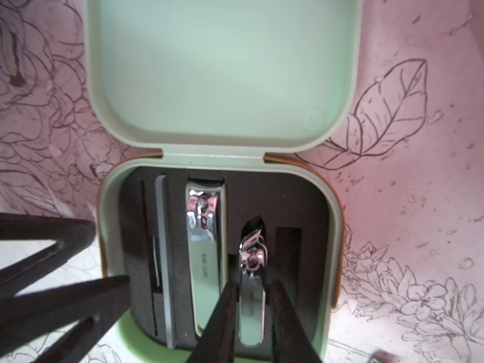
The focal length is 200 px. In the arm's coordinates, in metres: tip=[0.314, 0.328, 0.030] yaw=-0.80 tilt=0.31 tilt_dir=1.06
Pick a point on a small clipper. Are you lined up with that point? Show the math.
Small clipper: at (251, 302)
Where the gripper would land: (255, 285)
Gap right in the picture ≈ -0.001 m
Gap up in the picture ≈ -0.010 m
Picture right, in the arm's axes = (cos(yaw), sin(yaw)) = (cos(-0.80), sin(-0.80)) = (0.697, -0.717)
Picture up, in the arm's axes = (-sin(yaw), cos(yaw)) = (0.717, 0.697)
Move = gap right × picture right + gap up × picture up = -0.001 × (0.697, -0.717) + (-0.010) × (0.717, 0.697) = (-0.008, -0.006) m
Target = tip + move = (0.314, 0.328) + (-0.008, -0.006) = (0.306, 0.322) m
Distance to move = √((-0.008)² + (-0.006)²) = 0.010 m
Lined up (within 0.02 m)? 0.010 < 0.02, so yes
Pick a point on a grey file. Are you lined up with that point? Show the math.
Grey file: at (165, 251)
Where the gripper would land: (255, 285)
Gap right in the picture ≈ -0.044 m
Gap up in the picture ≈ 0.015 m
Picture right, in the arm's axes = (cos(yaw), sin(yaw)) = (cos(-0.80), sin(-0.80)) = (0.697, -0.717)
Picture up, in the arm's axes = (-sin(yaw), cos(yaw)) = (0.717, 0.697)
Move = gap right × picture right + gap up × picture up = -0.044 × (0.697, -0.717) + 0.015 × (0.717, 0.697) = (-0.020, 0.042) m
Target = tip + move = (0.314, 0.328) + (-0.020, 0.042) = (0.294, 0.370) m
Distance to move = √((-0.020)² + 0.042²) = 0.047 m
Lined up (within 0.02 m)? 0.047 ≥ 0.02, so no
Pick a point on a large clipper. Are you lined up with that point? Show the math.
Large clipper: at (204, 251)
Where the gripper would land: (255, 285)
Gap right in the picture ≈ -0.024 m
Gap up in the picture ≈ 0.017 m
Picture right, in the arm's axes = (cos(yaw), sin(yaw)) = (cos(-0.80), sin(-0.80)) = (0.697, -0.717)
Picture up, in the arm's axes = (-sin(yaw), cos(yaw)) = (0.717, 0.697)
Move = gap right × picture right + gap up × picture up = -0.024 × (0.697, -0.717) + 0.017 × (0.717, 0.697) = (-0.005, 0.029) m
Target = tip + move = (0.314, 0.328) + (-0.005, 0.029) = (0.309, 0.357) m
Distance to move = √((-0.005)² + 0.029²) = 0.029 m
Lined up (within 0.02 m)? 0.029 ≥ 0.02, so no
